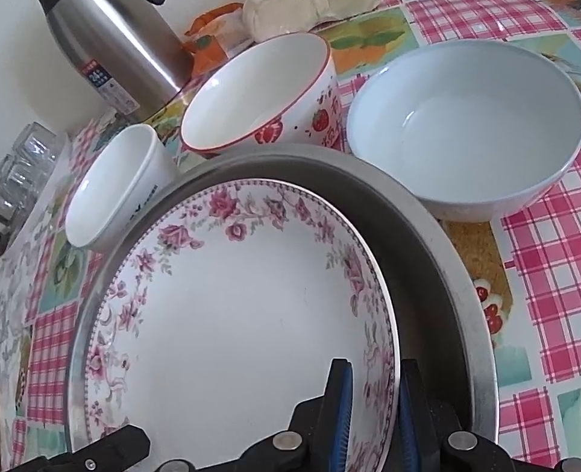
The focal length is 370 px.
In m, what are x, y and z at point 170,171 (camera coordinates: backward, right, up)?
(-0.273, -0.094, 0.050)

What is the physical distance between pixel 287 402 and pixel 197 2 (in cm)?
56.0

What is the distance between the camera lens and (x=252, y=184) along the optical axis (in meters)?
0.175

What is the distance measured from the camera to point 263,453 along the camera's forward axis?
69 mm

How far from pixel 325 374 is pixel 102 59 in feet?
1.432

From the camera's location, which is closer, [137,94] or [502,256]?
[502,256]

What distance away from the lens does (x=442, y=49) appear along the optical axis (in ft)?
0.582

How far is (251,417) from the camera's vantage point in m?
0.151

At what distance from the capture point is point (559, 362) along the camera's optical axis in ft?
0.402

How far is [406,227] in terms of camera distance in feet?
0.403

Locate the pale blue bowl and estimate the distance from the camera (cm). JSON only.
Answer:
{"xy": [467, 131], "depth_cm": 17.3}

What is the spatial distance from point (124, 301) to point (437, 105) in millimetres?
211

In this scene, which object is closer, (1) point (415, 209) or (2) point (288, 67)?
(1) point (415, 209)

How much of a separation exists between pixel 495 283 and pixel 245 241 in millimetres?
125

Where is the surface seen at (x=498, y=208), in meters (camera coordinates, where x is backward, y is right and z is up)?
(-0.124, 0.077, 0.012)

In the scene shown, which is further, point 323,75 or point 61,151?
point 61,151

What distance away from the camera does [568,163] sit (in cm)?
11.1

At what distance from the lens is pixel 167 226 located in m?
0.203
